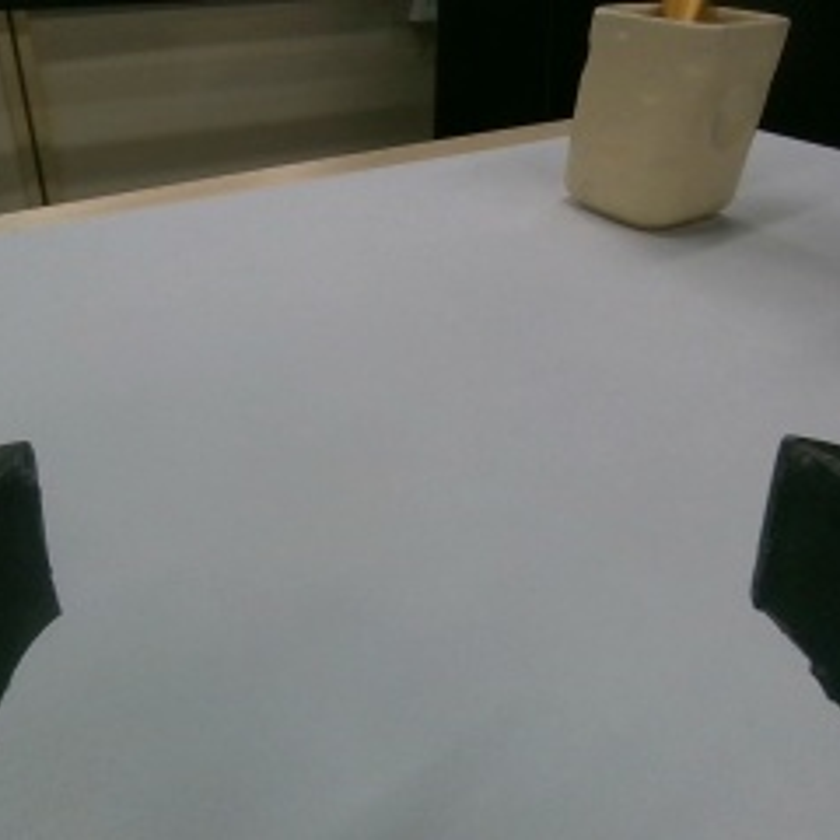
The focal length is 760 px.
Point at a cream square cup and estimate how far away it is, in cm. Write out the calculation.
Location: (673, 89)
Edge pixels: (577, 95), (752, 129)
Apparent span = sqrt((752 - 577)^2 + (129 - 95)^2) = 178 px
Physical span ≈ 9.7 cm
Depth = focal length * physical span / apparent span = 760 * 9.7 / 178 = 41.4 cm
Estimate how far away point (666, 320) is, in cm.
34.7
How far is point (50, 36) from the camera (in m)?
1.332
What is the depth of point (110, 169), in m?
1.516
